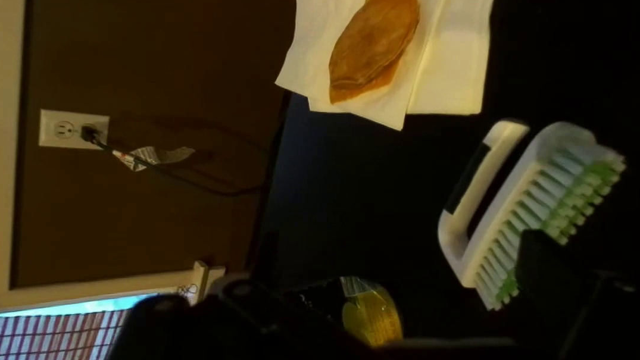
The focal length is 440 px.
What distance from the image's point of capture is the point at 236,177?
1105 millimetres

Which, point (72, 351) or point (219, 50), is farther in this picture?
point (72, 351)

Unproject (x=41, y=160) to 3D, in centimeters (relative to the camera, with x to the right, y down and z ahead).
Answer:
(-53.4, -3.6, 84.2)

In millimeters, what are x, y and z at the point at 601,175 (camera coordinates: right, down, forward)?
(129, -2, 201)

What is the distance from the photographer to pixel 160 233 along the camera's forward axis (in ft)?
3.43

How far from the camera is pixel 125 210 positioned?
976mm

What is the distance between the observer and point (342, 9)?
0.36m

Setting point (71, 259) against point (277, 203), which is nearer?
point (277, 203)

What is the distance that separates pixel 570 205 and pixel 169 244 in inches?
39.48

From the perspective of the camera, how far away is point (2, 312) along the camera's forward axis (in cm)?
87.5

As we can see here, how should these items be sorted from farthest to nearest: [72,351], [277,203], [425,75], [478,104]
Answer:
[72,351] → [277,203] → [425,75] → [478,104]

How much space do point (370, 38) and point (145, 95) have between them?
70.7cm

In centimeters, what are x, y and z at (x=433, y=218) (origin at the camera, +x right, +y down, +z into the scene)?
(7.8, 2.6, 30.0)

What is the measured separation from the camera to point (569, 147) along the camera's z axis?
205 millimetres

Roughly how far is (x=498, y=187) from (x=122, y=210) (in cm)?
89.7

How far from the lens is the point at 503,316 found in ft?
0.85

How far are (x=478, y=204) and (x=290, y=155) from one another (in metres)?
0.21

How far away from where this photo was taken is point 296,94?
425mm

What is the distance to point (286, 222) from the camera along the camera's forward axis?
0.43 meters

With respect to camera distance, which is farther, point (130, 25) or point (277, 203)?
point (130, 25)

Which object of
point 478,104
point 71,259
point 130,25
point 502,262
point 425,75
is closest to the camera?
point 502,262

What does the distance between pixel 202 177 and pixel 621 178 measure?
3.084 feet

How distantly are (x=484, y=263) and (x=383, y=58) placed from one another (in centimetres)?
16.0
